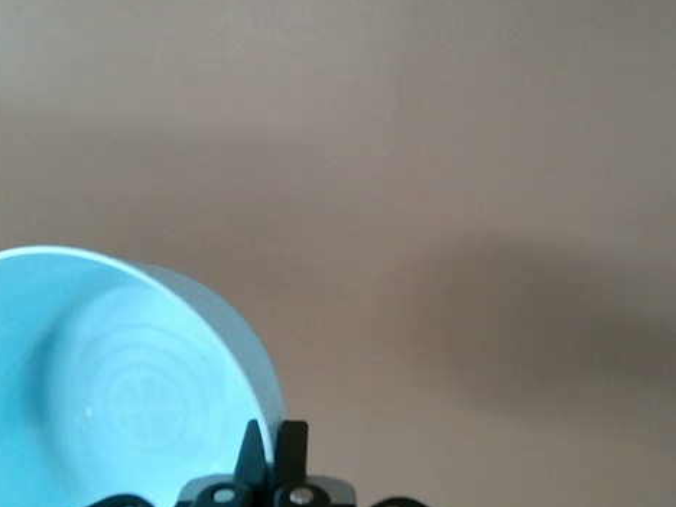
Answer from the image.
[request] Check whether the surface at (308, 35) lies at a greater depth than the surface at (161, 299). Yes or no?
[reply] Yes
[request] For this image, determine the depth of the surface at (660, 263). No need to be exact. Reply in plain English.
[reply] That's 14 in.
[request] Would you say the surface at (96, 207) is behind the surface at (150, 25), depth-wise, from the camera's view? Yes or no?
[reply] Yes
